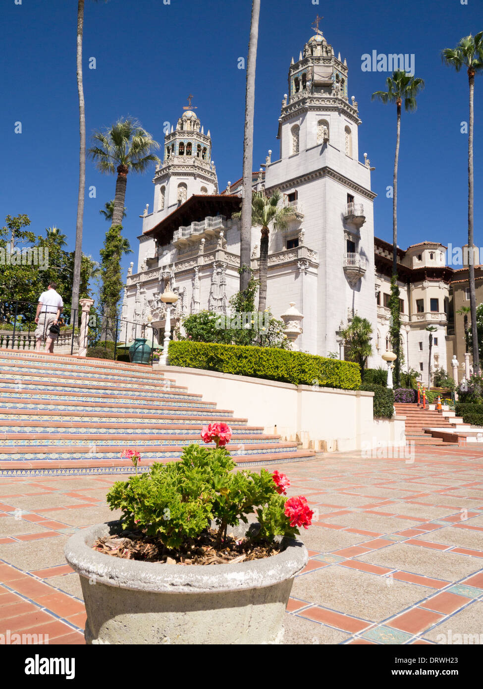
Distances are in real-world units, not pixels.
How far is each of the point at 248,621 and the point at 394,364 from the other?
32726 millimetres

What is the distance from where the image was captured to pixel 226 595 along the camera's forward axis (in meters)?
1.84

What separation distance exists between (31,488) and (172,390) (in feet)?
22.9

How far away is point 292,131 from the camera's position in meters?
34.1

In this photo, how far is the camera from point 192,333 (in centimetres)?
1578

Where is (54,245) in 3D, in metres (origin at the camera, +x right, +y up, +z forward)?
(-13.44, 7.09, 32.09)

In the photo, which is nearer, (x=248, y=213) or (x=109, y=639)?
(x=109, y=639)

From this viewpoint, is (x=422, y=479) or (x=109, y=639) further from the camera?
(x=422, y=479)

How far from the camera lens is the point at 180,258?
3978cm

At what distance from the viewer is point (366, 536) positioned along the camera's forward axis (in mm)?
4684

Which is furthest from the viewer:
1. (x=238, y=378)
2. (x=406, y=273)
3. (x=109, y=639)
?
(x=406, y=273)

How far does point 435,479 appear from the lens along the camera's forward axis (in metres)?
9.16

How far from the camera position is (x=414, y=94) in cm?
3080

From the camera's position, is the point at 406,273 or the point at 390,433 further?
the point at 406,273

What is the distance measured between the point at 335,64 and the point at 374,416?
3010 cm

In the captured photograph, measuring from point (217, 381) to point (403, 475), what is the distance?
576cm

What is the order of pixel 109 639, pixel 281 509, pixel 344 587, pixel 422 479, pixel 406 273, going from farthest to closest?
1. pixel 406 273
2. pixel 422 479
3. pixel 344 587
4. pixel 281 509
5. pixel 109 639

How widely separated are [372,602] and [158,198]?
47.0m

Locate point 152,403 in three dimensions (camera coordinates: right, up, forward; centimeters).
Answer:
(-234, -155, 1171)

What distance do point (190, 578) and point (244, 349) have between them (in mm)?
11474

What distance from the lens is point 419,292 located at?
48.4 metres

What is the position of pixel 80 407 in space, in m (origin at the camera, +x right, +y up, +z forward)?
(-3.58, -1.39, 9.92)

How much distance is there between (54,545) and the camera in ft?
13.1
